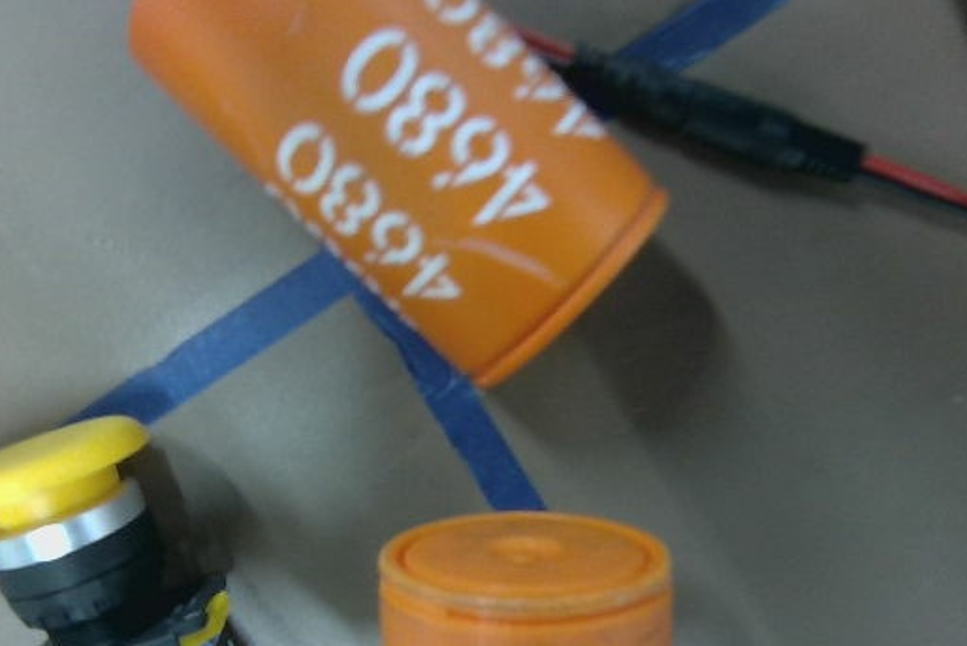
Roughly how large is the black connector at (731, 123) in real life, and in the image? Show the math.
Real span ≈ 6.0 cm
Endpoints: (566, 66), (859, 167)
Span in pixels = √((859 - 566)² + (167 - 66)²) = 310 px
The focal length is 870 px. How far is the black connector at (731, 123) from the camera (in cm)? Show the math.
Distance = focal length · real span / span in pixels = 870 · 6.0 / 310 = 16.8 cm
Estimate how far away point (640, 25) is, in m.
0.169
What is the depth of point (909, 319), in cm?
18.1
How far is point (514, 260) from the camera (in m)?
0.129
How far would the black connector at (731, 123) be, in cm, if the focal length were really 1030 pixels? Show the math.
Distance = focal length · real span / span in pixels = 1030 · 6.0 / 310 = 19.9 cm
